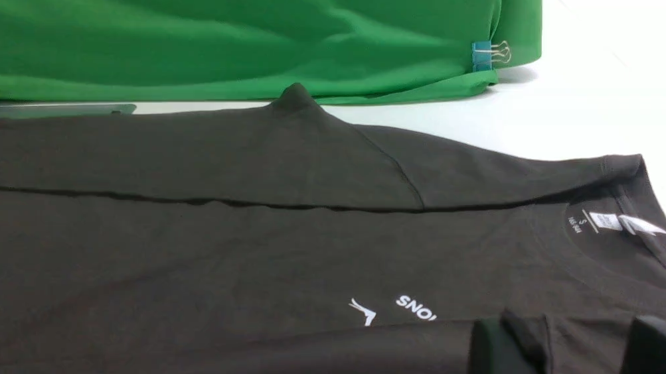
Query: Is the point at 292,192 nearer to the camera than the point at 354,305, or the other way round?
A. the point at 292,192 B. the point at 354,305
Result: B.
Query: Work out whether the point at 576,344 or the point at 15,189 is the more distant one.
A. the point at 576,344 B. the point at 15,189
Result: B.
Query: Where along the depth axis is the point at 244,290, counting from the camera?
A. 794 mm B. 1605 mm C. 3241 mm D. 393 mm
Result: D.
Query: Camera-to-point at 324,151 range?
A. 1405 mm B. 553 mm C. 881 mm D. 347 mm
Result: B.
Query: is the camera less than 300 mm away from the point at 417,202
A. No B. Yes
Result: A.
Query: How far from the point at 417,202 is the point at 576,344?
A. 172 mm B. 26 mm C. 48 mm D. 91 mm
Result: A.
